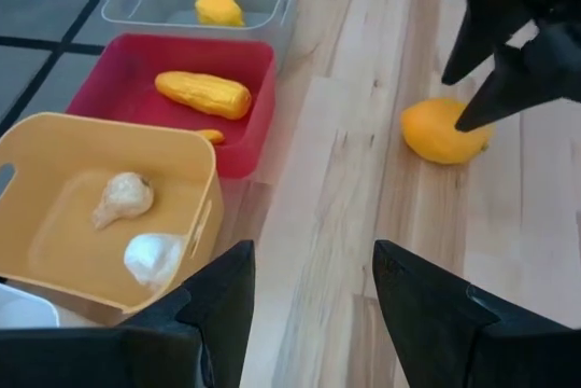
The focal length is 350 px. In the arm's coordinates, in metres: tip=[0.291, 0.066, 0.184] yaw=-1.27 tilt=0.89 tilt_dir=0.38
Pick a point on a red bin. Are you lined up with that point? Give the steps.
Red bin: at (117, 96)
Going straight down, the gripper lands at: (320, 345)
Error right in the picture ≈ -0.213 m
Error up in the picture ≈ 0.259 m
Picture right, in the arm's axes = (cos(yaw), sin(yaw)) = (cos(-1.27), sin(-1.27)) = (0.296, -0.955)
Picture up, in the arm's axes = (-sin(yaw), cos(yaw)) = (0.955, 0.296)
Move = error right × picture right + error up × picture up = -0.213 × (0.296, -0.955) + 0.259 × (0.955, 0.296) = (0.184, 0.280) m
New position = tip + move = (0.291, 0.066) + (0.184, 0.280) = (0.475, 0.346) m
Length of the move = √(0.184² + 0.280²) = 0.335 m
Lined up (within 0.02 m)? 0.335 ≥ 0.02, so no
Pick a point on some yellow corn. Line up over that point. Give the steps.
Yellow corn: at (212, 95)
Going straight down, the gripper lands at: (320, 345)
Error right in the picture ≈ -0.097 m
Error up in the picture ≈ 0.233 m
Picture right, in the arm's axes = (cos(yaw), sin(yaw)) = (cos(-1.27), sin(-1.27)) = (0.296, -0.955)
Picture up, in the arm's axes = (-sin(yaw), cos(yaw)) = (0.955, 0.296)
Move = error right × picture right + error up × picture up = -0.097 × (0.296, -0.955) + 0.233 × (0.955, 0.296) = (0.194, 0.162) m
New position = tip + move = (0.291, 0.066) + (0.194, 0.162) = (0.485, 0.228) m
Length of the move = √(0.194² + 0.162²) = 0.253 m
Lined up to begin with (within 0.02 m)? 0.253 ≥ 0.02, so no
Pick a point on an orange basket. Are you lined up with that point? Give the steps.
Orange basket: at (16, 233)
Going straight down, the gripper lands at: (320, 345)
Error right in the picture ≈ -0.274 m
Error up in the picture ≈ 0.095 m
Picture right, in the arm's axes = (cos(yaw), sin(yaw)) = (cos(-1.27), sin(-1.27)) = (0.296, -0.955)
Picture up, in the arm's axes = (-sin(yaw), cos(yaw)) = (0.955, 0.296)
Move = error right × picture right + error up × picture up = -0.274 × (0.296, -0.955) + 0.095 × (0.955, 0.296) = (0.010, 0.290) m
New position = tip + move = (0.291, 0.066) + (0.010, 0.290) = (0.301, 0.356) m
Length of the move = √(0.010² + 0.290²) = 0.290 m
Lined up (within 0.02 m)? 0.290 ≥ 0.02, so no
